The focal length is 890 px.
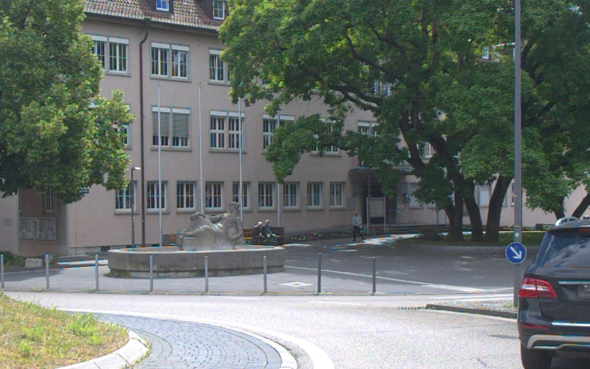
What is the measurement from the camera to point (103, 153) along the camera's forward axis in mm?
38002

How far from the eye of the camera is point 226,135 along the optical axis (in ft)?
166

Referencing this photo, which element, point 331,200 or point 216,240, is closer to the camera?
point 216,240

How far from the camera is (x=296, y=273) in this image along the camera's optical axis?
2882 cm

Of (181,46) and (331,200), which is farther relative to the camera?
(331,200)

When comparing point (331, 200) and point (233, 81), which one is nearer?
point (233, 81)

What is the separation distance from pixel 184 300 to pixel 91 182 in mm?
16040

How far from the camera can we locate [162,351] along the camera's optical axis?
11788 mm

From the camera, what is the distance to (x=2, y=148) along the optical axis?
1368 inches

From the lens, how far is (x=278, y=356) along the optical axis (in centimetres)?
1157

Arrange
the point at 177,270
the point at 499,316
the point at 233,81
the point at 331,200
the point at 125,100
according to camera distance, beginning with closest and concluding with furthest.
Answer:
the point at 499,316 → the point at 177,270 → the point at 233,81 → the point at 125,100 → the point at 331,200

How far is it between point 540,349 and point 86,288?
17.9 m

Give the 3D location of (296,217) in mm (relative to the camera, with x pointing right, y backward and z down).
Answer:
(99, -53979, 1884)

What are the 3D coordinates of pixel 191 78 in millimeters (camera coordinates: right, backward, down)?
(-5683, -49025, -5560)

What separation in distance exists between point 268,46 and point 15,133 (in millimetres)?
13902

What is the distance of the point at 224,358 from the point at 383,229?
141 ft

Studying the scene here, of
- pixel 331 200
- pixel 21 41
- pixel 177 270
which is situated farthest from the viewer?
pixel 331 200

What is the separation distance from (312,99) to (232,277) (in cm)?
1954

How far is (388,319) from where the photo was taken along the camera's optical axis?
16.9m

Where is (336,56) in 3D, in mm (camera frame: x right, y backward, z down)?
(1881, -41895, -5635)

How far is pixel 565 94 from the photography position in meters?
35.4

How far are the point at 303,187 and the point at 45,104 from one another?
2374 cm

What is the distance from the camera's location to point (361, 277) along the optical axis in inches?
1107
